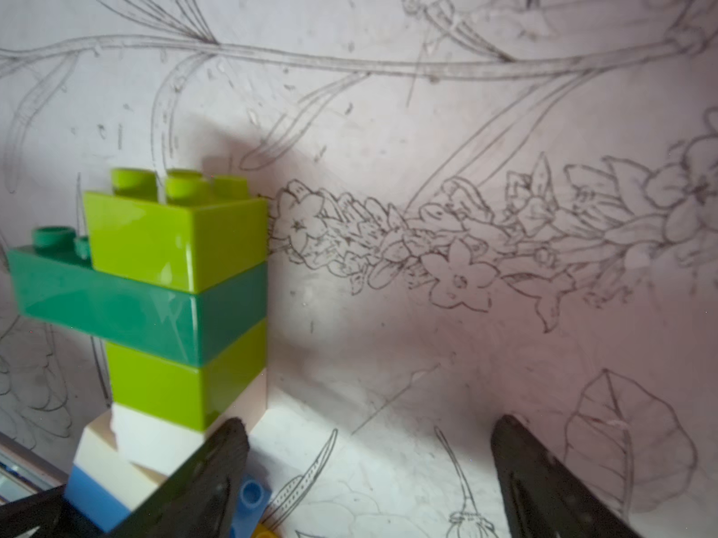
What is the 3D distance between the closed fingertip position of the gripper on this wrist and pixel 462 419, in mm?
31

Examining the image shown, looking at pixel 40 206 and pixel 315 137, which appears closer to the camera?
pixel 315 137

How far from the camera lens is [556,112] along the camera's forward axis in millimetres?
71

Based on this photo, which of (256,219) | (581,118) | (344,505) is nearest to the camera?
(581,118)

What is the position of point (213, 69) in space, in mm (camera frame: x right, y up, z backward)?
(-43, 56, -91)

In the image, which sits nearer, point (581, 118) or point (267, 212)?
point (581, 118)

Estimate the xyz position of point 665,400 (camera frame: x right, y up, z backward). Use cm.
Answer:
(8.4, -3.4, -8.1)

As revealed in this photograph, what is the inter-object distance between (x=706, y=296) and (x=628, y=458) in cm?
4.9

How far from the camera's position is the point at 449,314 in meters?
0.091

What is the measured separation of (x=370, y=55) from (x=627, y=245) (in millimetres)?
80

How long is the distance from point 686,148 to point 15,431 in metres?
0.303

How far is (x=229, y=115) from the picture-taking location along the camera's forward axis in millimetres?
94

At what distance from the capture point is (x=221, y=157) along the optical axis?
3.85 inches

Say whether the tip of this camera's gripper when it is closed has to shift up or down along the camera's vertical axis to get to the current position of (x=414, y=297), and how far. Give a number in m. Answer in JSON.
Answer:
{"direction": "up", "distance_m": 0.041}

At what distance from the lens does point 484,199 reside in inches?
3.16

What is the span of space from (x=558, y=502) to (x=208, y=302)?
0.296 feet

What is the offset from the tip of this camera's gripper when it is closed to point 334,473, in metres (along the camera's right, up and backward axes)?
(-0.013, -0.025, -0.024)

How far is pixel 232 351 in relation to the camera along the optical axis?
0.300 ft

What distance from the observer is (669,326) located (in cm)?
7.6

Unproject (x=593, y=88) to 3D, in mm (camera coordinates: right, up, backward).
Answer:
(55, 39, -68)

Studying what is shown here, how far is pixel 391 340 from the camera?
0.098 meters

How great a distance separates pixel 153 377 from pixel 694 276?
141 mm

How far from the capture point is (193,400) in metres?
0.083

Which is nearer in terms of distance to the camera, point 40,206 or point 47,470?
point 40,206

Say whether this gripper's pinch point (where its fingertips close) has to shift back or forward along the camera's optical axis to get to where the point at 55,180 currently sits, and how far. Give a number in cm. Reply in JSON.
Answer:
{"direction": "forward", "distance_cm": 2.3}

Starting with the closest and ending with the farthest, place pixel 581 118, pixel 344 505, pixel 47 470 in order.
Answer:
pixel 581 118 < pixel 344 505 < pixel 47 470

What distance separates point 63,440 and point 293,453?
0.134m
